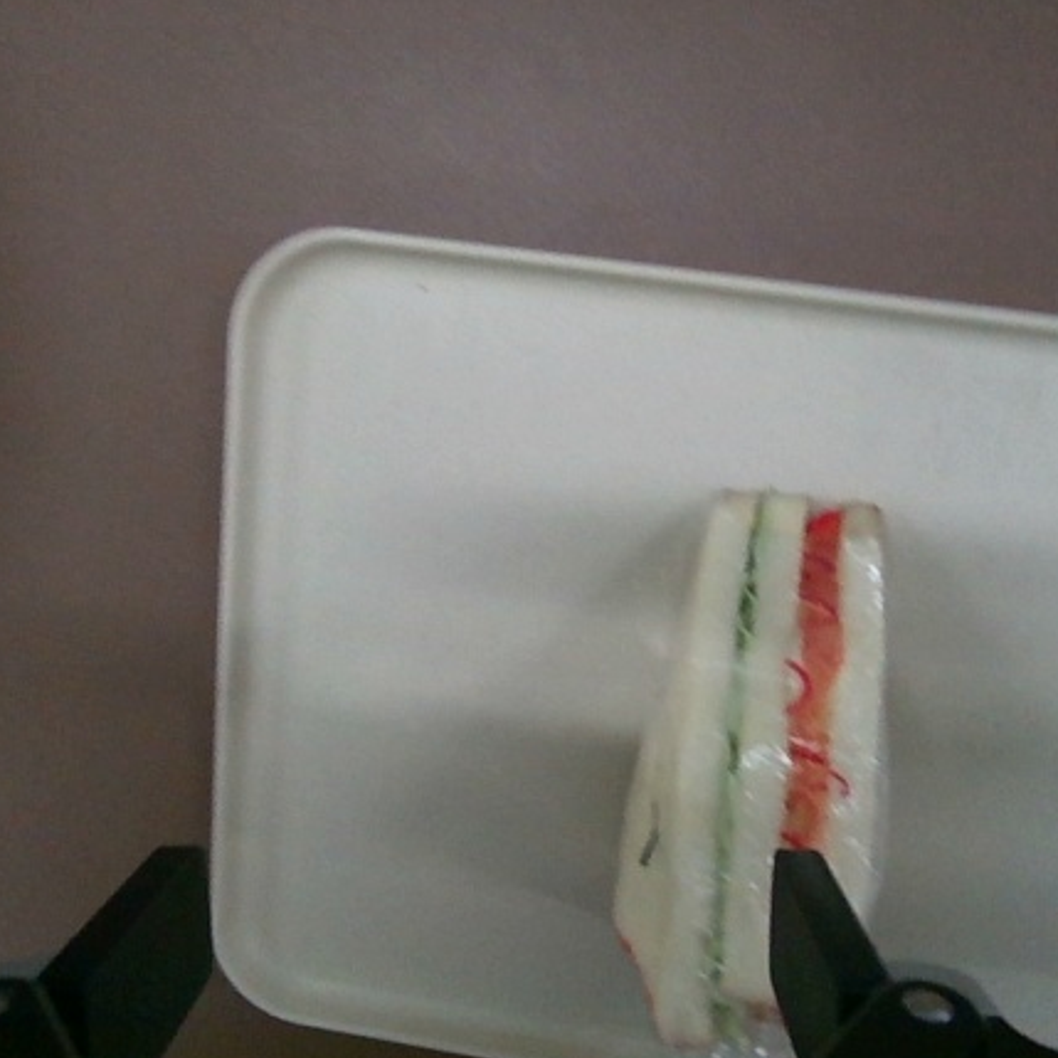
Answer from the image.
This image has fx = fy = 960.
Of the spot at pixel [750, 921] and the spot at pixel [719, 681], the spot at pixel [750, 921] is higher.
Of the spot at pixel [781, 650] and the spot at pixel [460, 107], the spot at pixel [460, 107] is lower.
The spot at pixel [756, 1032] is 3.2 in above the table.
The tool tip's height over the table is 5.5 in.
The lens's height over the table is 11.2 in.
